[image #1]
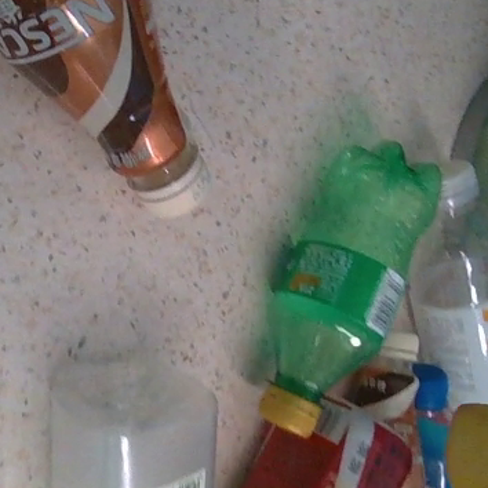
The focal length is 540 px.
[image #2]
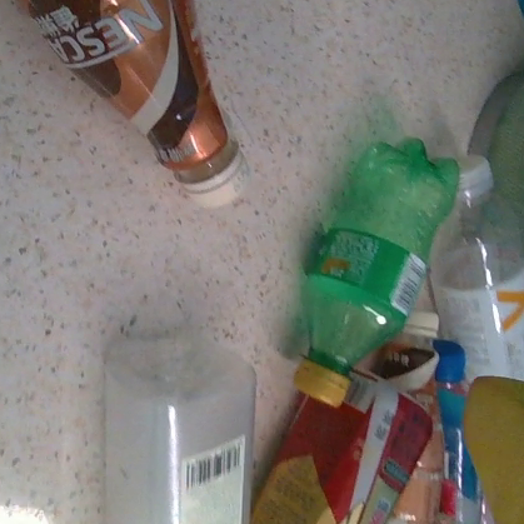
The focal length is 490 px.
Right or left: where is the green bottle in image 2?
Right
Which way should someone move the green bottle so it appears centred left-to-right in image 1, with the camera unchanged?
Left
